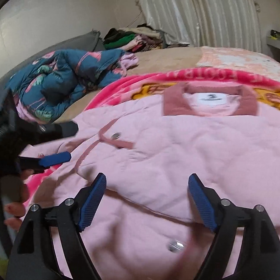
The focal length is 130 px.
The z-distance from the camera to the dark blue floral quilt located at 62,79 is 59 cm.
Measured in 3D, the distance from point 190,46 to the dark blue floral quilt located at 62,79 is 218 cm.
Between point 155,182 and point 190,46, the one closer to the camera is point 155,182.
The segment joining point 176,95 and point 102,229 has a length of 30 cm.
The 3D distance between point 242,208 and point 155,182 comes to 10 cm.
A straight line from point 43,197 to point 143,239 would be 21 cm long.
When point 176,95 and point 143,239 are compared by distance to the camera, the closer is point 143,239.
